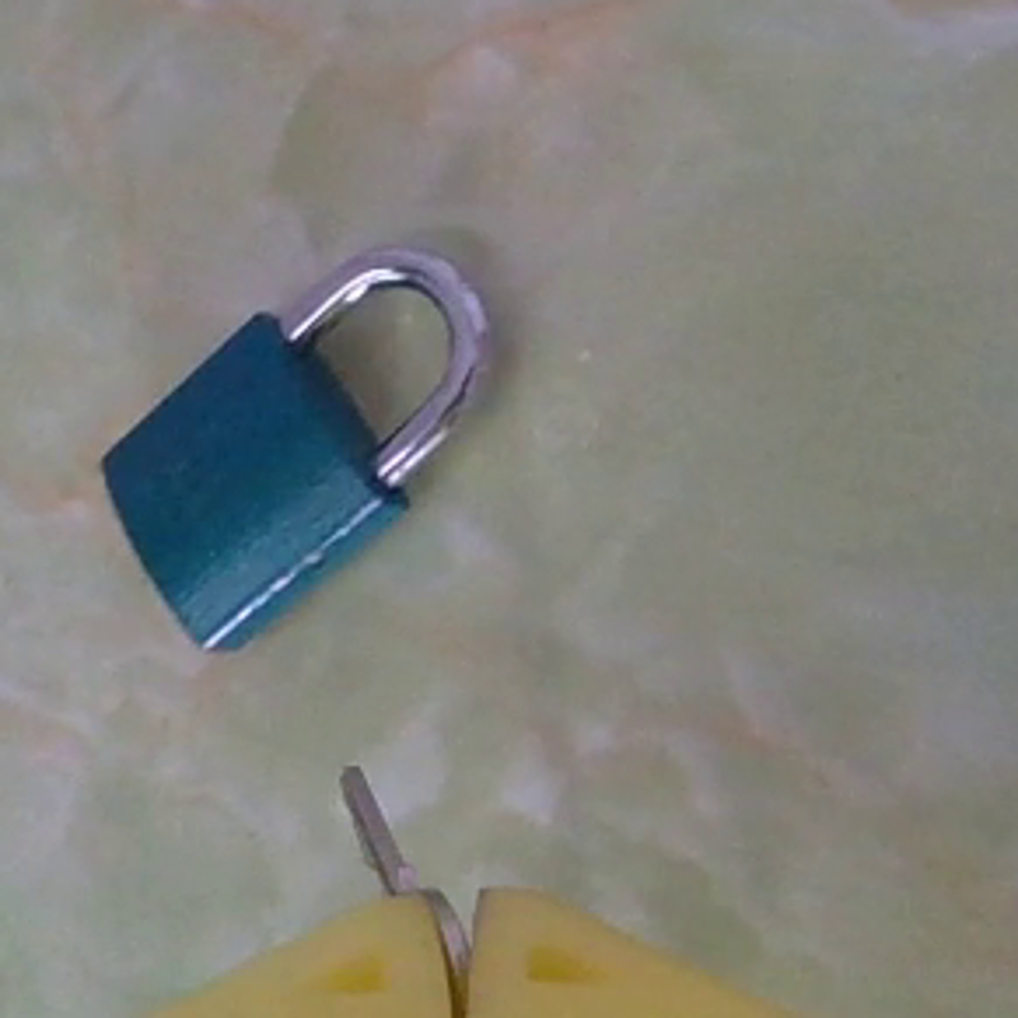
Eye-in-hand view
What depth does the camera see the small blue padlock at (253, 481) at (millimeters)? around 130 mm
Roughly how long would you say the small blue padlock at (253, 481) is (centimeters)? around 4.1 cm
